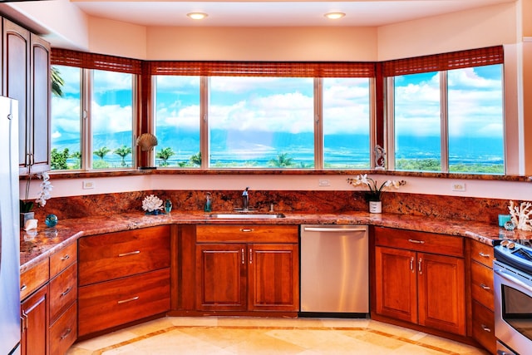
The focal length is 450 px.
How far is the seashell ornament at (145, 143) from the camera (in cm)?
434.4
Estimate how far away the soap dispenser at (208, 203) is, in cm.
440.2
